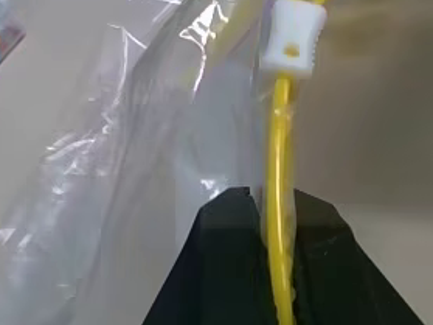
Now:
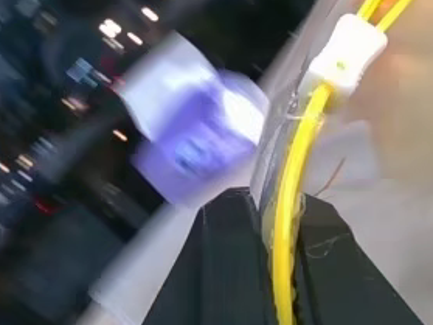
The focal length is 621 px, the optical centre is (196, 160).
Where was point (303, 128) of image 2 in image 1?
moved
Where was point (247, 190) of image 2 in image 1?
on the gripper
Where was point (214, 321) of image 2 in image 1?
on the gripper
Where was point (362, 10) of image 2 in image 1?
on the gripper
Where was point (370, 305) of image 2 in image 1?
on the gripper
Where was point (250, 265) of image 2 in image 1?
on the gripper
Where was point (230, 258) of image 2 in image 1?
on the gripper
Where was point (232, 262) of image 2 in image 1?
on the gripper
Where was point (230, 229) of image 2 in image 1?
on the gripper
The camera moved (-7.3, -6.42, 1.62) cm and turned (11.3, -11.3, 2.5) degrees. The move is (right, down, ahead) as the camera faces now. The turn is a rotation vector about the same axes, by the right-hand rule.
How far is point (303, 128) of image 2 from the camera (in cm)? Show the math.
In image 1: it moved, so can't triangulate
Depth by eye ~ 7.6 cm
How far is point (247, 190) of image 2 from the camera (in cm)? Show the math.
In image 1: it moves with the camera, so can't triangulate
Depth by eye ~ 8.7 cm
